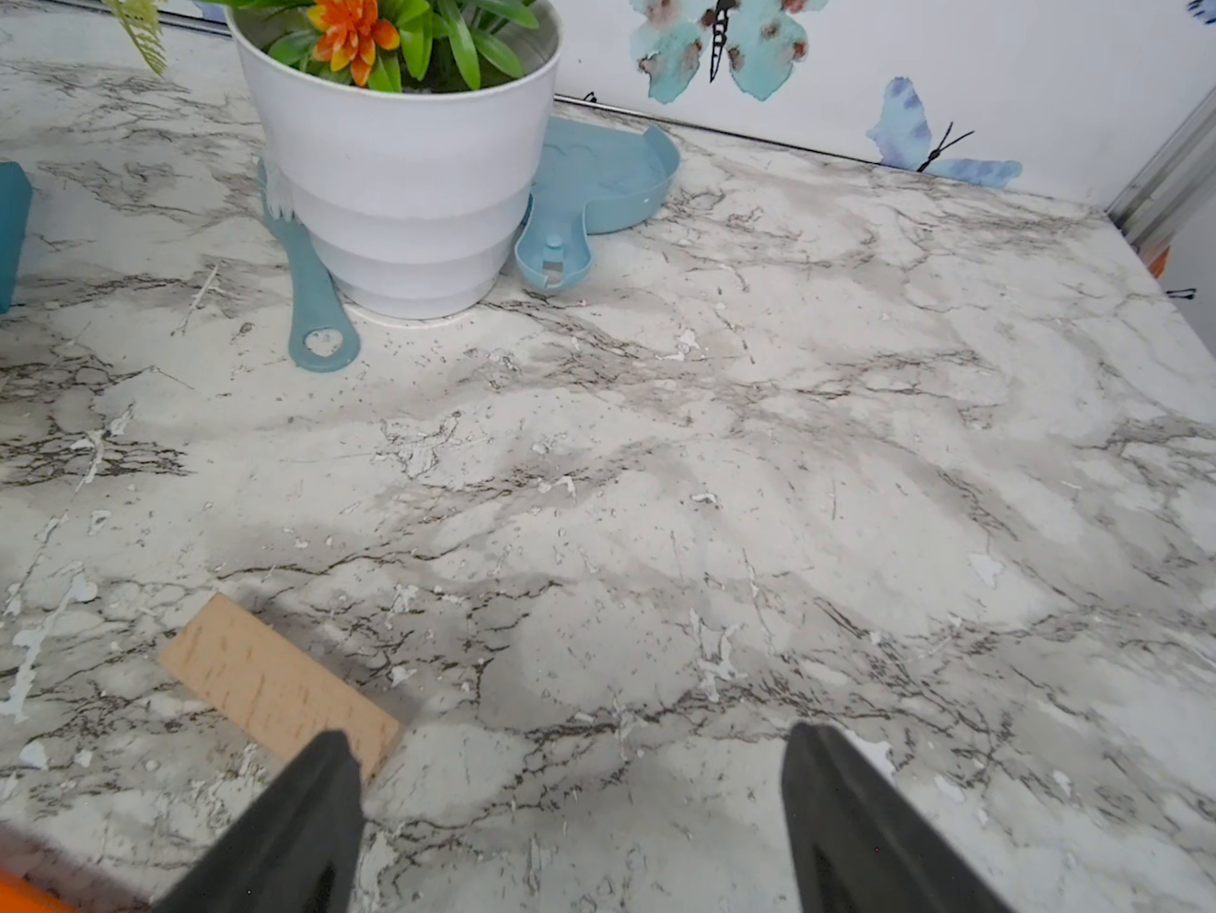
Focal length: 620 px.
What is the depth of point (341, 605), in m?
0.222
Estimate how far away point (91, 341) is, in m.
0.272
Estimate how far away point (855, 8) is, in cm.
43.9
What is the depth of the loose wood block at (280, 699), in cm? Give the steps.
True size ≈ 7.5 cm
Opposite edges: (183, 629), (379, 770)
Size in the image = √((379 − 183)² + (770 − 629)²) = 241 px
Depth = focal length × true size ÷ size in the image = 620 × 7.5 ÷ 241 = 19.3 cm
